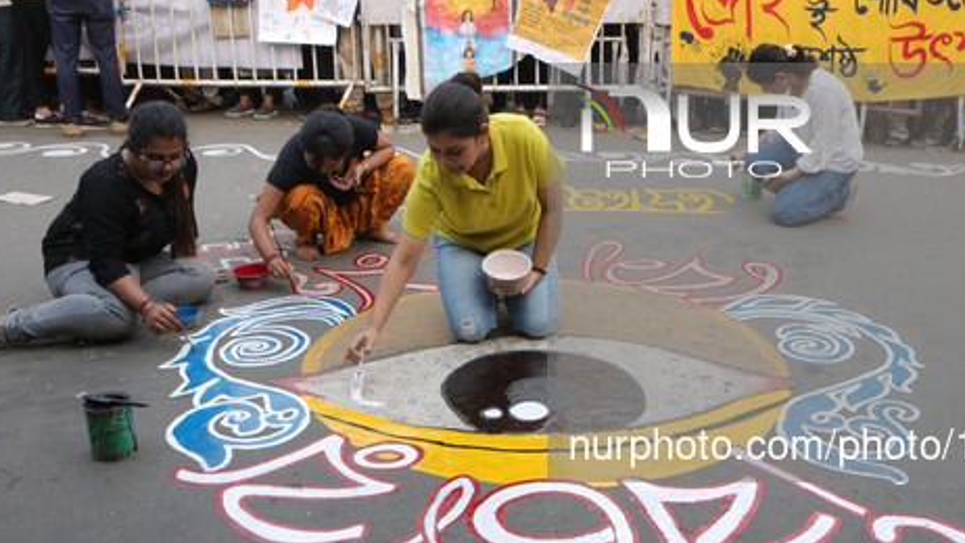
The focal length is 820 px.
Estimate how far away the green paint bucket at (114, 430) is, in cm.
264.1
